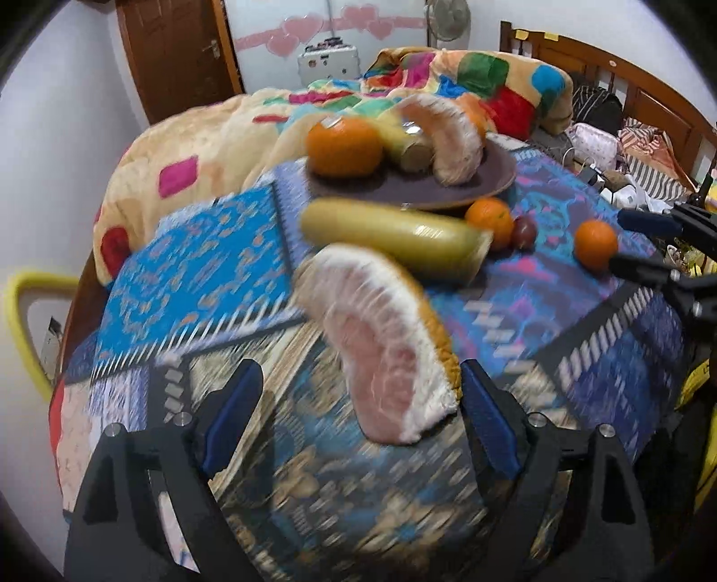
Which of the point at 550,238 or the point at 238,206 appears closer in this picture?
the point at 550,238

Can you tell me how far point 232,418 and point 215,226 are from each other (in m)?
0.201

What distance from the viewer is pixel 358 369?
0.116 m

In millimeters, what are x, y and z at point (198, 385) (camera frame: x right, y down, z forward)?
(-90, 54, 129)

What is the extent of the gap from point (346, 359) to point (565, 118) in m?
0.856

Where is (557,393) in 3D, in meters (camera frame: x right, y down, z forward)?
(0.094, 0.050, 0.100)

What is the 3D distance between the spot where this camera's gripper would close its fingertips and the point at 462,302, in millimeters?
64

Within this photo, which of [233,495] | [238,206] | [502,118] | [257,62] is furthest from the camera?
[257,62]

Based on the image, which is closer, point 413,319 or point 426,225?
point 413,319

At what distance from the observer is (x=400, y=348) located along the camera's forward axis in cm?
10.7

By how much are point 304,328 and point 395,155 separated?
0.533 ft

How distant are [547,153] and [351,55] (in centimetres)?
130.5

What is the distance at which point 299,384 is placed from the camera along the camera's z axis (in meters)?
0.126

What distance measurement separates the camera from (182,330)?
15.6 centimetres

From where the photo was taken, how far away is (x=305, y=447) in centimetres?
10.5

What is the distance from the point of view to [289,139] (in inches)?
15.24

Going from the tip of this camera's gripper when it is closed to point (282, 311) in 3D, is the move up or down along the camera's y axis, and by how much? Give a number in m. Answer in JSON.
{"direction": "up", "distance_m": 0.022}

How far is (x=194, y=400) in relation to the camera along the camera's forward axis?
0.123 meters

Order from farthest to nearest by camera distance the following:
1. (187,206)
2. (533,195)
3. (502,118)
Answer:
(502,118), (187,206), (533,195)

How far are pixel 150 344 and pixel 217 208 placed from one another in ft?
0.507

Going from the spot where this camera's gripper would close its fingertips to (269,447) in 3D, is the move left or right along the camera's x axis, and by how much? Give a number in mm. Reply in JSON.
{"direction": "left", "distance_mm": 41}

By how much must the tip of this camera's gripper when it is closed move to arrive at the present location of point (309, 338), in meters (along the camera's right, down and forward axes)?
(-0.026, -0.008, 0.012)

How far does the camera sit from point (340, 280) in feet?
0.426

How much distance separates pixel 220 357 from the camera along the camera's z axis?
0.140 m

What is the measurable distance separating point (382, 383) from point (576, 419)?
9.7 cm

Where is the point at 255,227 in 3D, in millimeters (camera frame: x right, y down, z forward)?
(-88, -52, 217)

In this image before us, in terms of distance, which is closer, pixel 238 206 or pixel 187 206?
pixel 238 206
